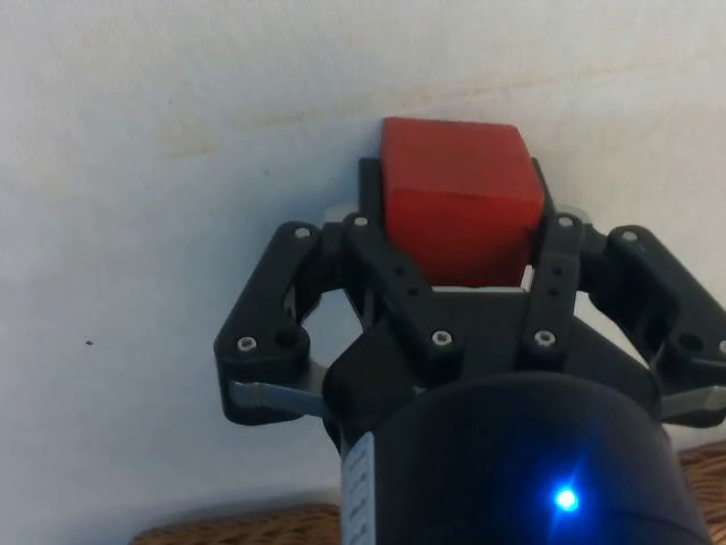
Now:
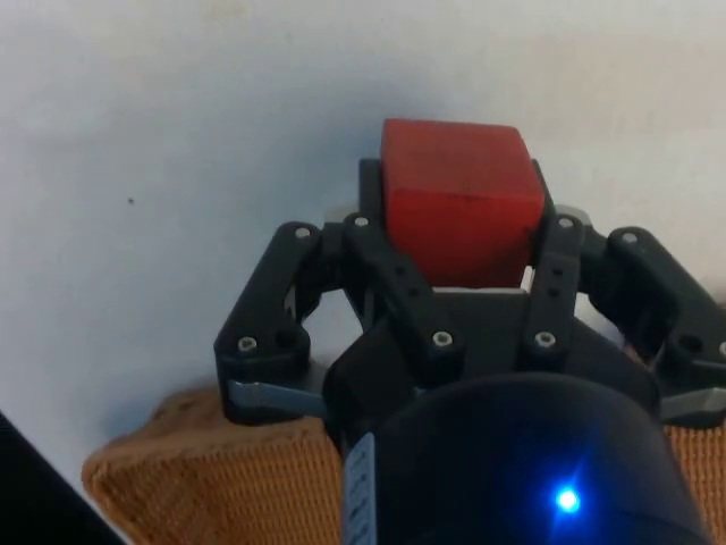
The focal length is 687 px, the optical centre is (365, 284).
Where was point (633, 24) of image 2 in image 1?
[661, 160]
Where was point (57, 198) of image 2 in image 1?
[5, 342]
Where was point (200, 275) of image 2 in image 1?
[170, 415]
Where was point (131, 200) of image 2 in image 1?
[89, 343]
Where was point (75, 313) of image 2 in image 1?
[31, 455]
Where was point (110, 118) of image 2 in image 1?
[62, 262]
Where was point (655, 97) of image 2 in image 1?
[684, 233]
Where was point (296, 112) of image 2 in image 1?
hidden
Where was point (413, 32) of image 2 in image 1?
hidden
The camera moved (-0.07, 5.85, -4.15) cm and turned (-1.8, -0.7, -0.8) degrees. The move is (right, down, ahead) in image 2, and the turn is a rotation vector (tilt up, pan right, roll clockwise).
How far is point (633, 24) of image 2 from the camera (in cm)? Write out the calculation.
Match in image 1: (661, 160)
Lens distortion: small
Corrected for the turn = (661, 160) rotated by (1.8, 0.7, 0.8) degrees = (675, 141)
Disparity in y = 141 - 24 = 117 px
Pixels from centre = 141 - 284 = -143 px
Depth = (focal length * move down - pixels from centre * move ahead) / disparity = (687 * 5.85 - (-143) * (-4.15)) / 117 = (4018.95 - 593.45) / 117 = 3425.5 / 117 = 29.3 cm
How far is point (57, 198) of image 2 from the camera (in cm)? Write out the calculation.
Match in image 1: (5, 342)
Lens distortion: small
Corrected for the turn = (5, 342) rotated by (1.8, 0.7, 0.8) degrees = (16, 315)
Disparity in y = 315 - 198 = 117 px
Pixels from centre = 315 - 284 = 31 px
Depth = (focal length * move down - pixels from centre * move ahead) / disparity = (687 * 5.85 - 31 * (-4.15)) / 117 = (4018.95 - (-128.65)) / 117 = 4147.6 / 117 = 35.4 cm
